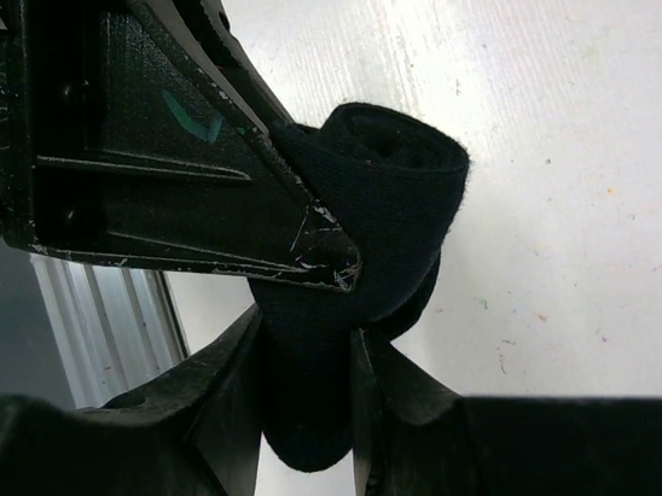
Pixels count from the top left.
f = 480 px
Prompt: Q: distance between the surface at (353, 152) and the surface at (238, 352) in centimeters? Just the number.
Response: 5.2

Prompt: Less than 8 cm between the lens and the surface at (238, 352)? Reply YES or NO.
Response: NO

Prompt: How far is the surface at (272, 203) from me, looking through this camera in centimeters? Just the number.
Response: 11.5

